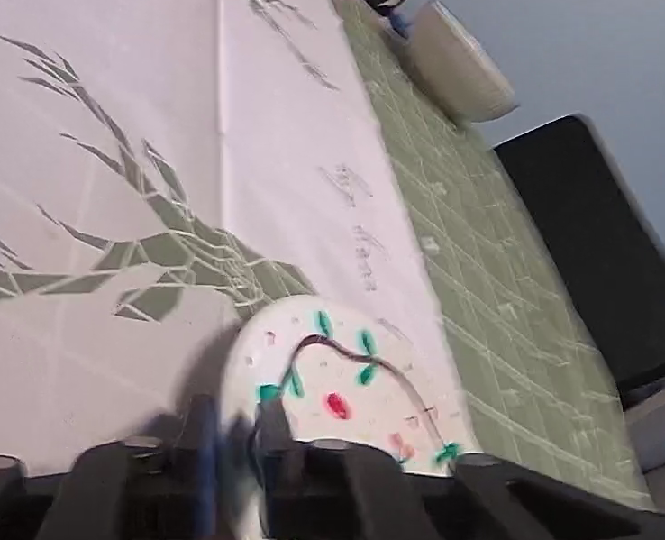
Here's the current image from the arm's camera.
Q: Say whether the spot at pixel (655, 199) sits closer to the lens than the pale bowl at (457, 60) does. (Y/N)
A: N
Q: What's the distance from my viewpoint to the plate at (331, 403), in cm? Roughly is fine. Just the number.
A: 20
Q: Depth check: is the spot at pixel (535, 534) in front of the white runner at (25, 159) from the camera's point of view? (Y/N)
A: Y
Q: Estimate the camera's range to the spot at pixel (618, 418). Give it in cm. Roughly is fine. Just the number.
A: 58
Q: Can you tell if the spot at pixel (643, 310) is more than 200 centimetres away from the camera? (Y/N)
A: N
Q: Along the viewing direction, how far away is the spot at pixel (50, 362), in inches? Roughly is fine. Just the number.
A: 6
